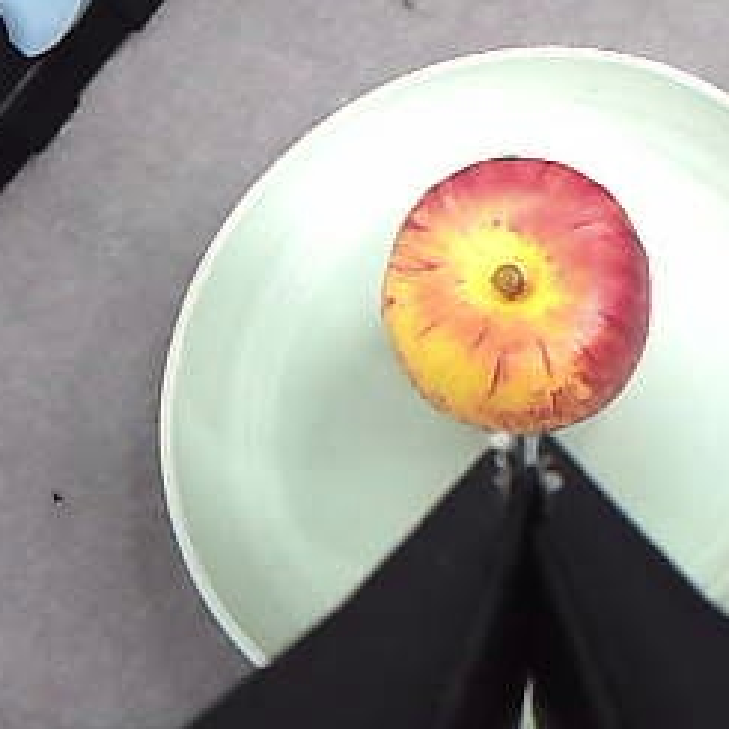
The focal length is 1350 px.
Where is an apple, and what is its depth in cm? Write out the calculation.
Pixel: (519, 266)
Edge pixels: (385, 296), (647, 296)
Apparent size = 647 − 385 = 262 px
Physical size ≈ 6.6 cm
Distance = focal length × physical size ÷ apparent size = 1350 × 6.6 ÷ 262 = 34.0 cm
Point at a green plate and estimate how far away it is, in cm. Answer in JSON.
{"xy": [302, 447], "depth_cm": 39.5}
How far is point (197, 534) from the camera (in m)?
0.371
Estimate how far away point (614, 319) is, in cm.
33.6
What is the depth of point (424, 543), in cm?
10.6
